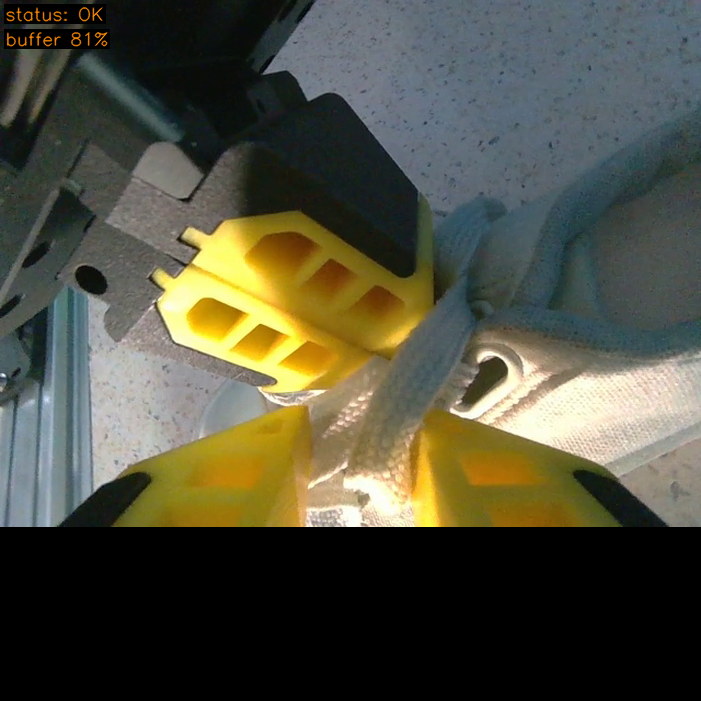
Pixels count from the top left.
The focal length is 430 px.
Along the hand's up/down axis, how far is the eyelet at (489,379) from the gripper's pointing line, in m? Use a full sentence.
According to the wrist camera, the eyelet at (489,379) sits relative to the claw's center line at 0.004 m up.
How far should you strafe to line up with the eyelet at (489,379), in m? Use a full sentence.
To be in line with the eyelet at (489,379), the fingertips should slide 0.031 m right.
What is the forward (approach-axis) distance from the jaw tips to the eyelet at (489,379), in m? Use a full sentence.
The approach-axis offset between the TCP and the eyelet at (489,379) is 0.011 m.
